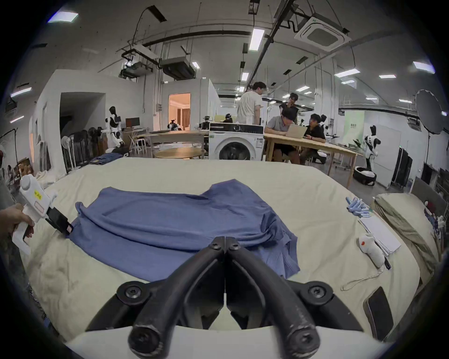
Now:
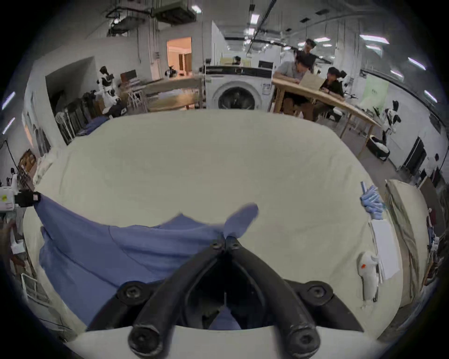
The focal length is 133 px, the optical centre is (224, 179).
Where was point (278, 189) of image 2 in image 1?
[281, 206]
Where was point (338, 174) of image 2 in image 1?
[324, 194]
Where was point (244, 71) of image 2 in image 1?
[241, 128]
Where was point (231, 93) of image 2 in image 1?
[229, 148]
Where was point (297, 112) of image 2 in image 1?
[286, 161]
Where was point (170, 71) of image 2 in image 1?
[172, 124]
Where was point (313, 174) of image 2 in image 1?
[304, 196]
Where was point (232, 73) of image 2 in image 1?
[231, 129]
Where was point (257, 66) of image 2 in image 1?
[251, 123]
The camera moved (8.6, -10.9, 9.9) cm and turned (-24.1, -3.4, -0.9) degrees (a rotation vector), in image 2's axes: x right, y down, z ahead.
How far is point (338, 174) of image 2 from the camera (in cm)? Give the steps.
Match in image 1: (324, 194)
Lens distortion: too large to triangulate
Depth by eye ≈ 36.7 cm
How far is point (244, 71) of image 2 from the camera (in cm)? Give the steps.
Match in image 1: (241, 128)
Lens distortion: too large to triangulate
Depth by eye ≈ 87.1 cm
